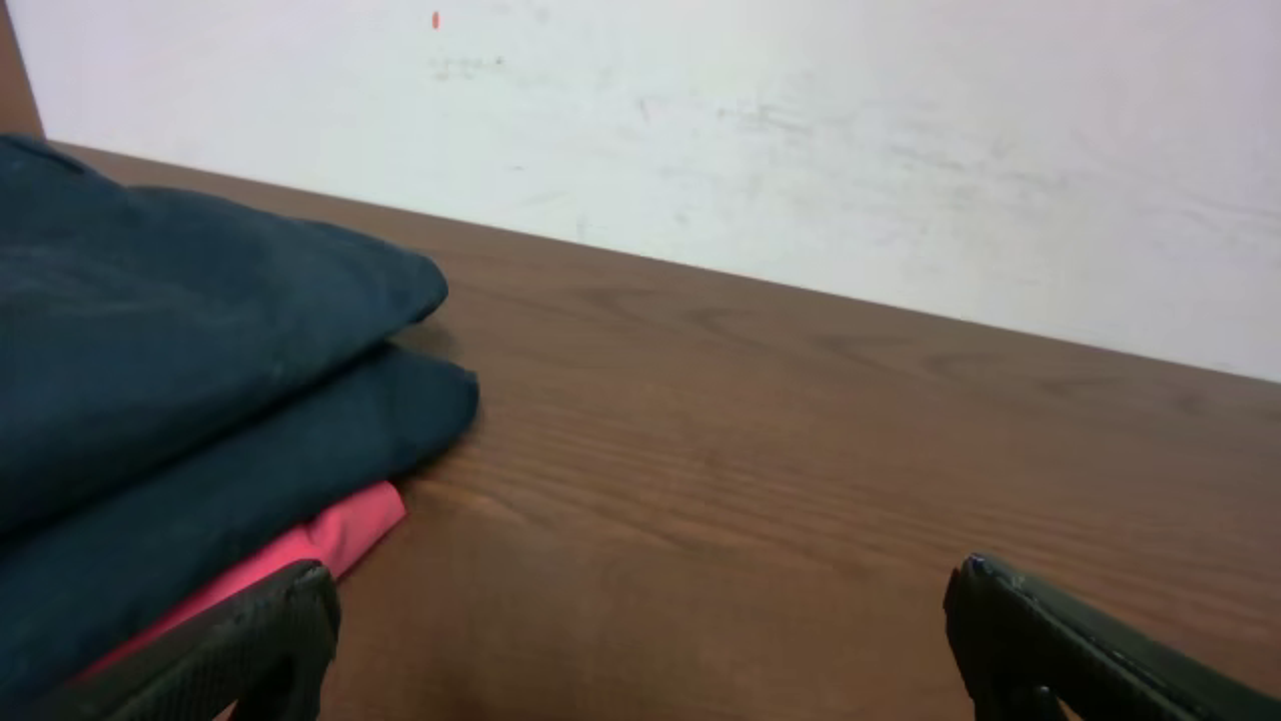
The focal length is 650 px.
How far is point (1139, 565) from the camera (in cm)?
37.9
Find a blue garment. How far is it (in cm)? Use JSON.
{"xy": [95, 577], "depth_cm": 18.7}
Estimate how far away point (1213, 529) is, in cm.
42.5
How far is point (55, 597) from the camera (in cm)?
18.0
